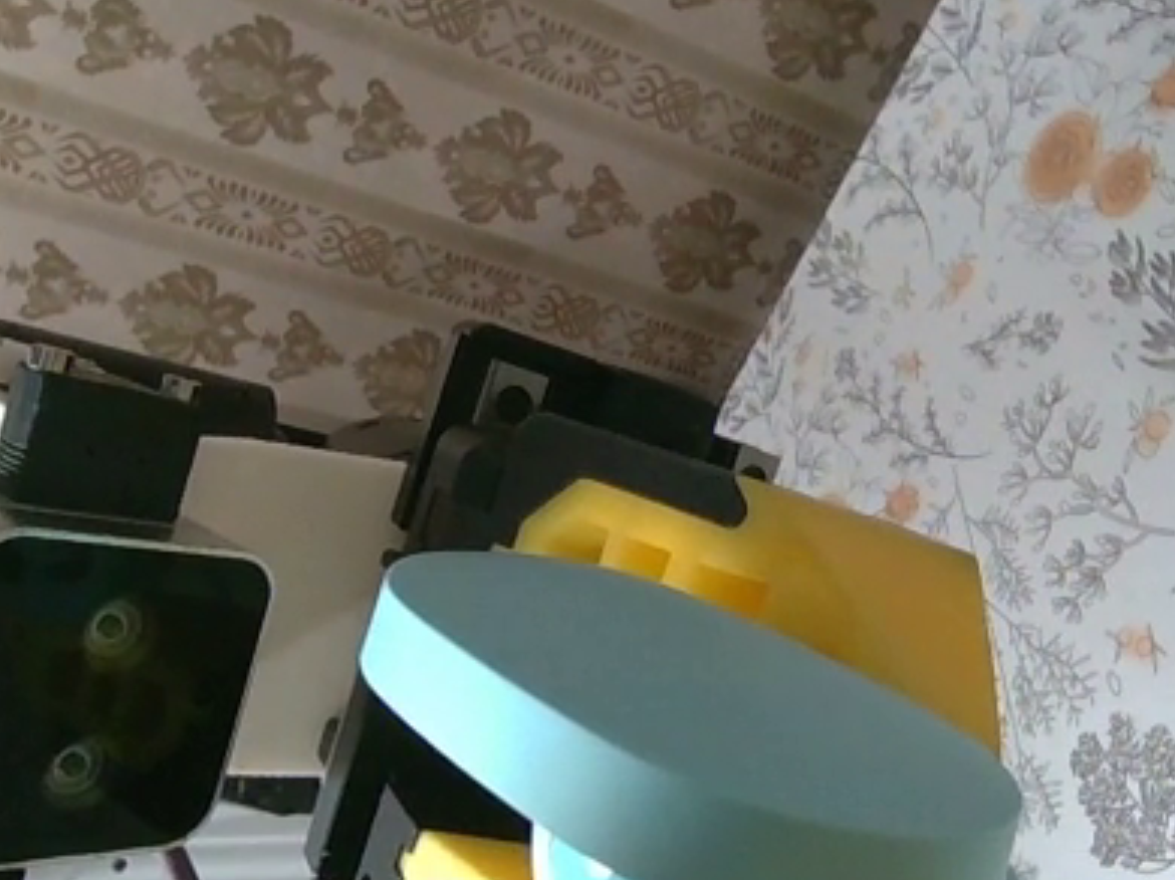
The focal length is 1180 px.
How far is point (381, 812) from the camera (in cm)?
16.5
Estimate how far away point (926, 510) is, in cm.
52.3
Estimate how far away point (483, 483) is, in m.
0.16
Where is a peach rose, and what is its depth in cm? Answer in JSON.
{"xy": [1059, 161], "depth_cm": 49.6}
